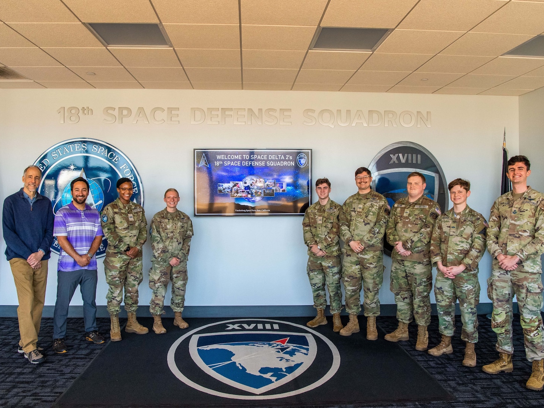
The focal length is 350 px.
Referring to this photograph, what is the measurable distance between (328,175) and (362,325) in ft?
6.56

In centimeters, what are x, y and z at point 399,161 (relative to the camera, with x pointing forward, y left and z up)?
(482, -176, 59)

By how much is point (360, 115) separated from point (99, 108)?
353cm

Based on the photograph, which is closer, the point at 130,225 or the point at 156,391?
the point at 156,391

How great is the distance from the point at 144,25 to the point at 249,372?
10.5ft

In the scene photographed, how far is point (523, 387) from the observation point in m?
2.91

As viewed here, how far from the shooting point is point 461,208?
131 inches

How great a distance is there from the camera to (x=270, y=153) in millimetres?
4660

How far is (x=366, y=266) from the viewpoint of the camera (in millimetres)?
3975

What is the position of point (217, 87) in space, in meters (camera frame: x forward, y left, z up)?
(4.58, 0.72, 1.54)

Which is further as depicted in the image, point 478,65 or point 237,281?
point 237,281

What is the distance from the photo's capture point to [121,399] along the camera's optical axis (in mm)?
2710

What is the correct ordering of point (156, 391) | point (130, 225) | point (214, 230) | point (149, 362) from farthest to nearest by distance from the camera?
1. point (214, 230)
2. point (130, 225)
3. point (149, 362)
4. point (156, 391)

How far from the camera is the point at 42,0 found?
8.52ft

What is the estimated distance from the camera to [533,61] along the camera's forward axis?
3.67 meters

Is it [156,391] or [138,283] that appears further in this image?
[138,283]

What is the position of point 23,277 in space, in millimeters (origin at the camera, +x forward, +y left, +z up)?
(3432, 2455, -729)

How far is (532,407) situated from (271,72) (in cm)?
391

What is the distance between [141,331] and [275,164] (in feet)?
8.58

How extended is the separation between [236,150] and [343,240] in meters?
1.82

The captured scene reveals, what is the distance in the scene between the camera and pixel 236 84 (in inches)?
176

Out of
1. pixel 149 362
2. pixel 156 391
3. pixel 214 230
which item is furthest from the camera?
pixel 214 230

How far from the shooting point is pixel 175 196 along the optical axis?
4.09 meters
